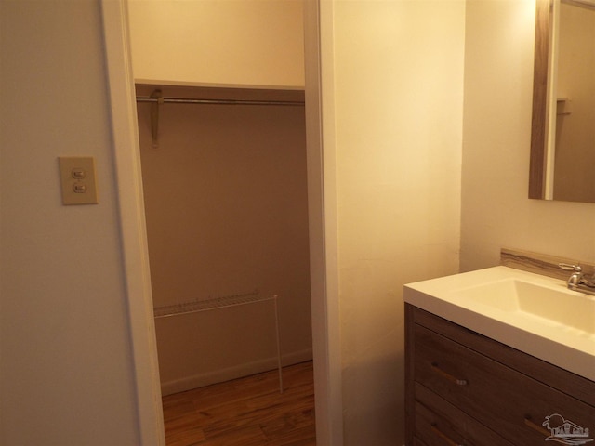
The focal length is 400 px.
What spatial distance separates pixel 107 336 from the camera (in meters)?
1.11

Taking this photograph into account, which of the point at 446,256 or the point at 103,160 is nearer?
the point at 103,160

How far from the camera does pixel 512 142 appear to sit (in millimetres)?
1516

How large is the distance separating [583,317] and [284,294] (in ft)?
5.72

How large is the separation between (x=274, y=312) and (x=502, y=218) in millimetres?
1515

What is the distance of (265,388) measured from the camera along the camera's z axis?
243cm

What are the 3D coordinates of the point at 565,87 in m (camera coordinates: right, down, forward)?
(0.90, -0.45, 1.33)

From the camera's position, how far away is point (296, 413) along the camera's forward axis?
2.16 metres

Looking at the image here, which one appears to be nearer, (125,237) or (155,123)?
(125,237)

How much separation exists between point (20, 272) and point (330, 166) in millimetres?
985

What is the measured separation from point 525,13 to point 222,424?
7.50 feet

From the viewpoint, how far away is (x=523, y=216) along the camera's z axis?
149cm

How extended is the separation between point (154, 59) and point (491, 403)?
2058mm

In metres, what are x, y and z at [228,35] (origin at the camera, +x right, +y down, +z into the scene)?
(-0.38, -1.02, 2.17)

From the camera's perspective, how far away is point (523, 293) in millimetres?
1351

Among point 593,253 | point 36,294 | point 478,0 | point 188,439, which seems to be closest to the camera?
point 36,294

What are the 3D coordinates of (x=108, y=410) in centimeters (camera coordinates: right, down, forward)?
(-54, 54, 113)

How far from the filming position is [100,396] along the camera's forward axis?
1121mm

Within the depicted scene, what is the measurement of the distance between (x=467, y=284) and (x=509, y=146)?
0.59 meters

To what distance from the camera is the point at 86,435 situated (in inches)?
44.0

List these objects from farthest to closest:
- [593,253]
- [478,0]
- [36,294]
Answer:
1. [478,0]
2. [593,253]
3. [36,294]

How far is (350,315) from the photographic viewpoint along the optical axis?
1.56 m
